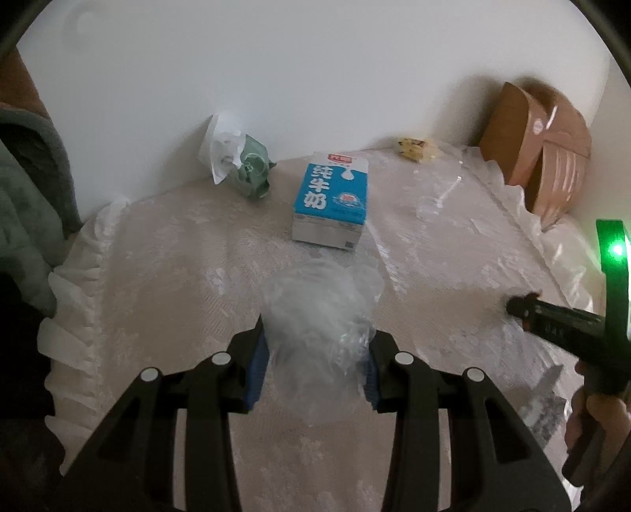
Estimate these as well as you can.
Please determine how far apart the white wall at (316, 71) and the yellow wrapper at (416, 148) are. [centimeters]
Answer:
19.0 centimeters
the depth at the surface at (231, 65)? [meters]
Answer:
0.189 meters
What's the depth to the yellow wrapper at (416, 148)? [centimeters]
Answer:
32.0 centimeters
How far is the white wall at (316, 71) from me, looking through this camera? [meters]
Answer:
0.225 meters
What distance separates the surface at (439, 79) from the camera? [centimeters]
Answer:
26.3 centimeters
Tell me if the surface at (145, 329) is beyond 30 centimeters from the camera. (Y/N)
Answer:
N
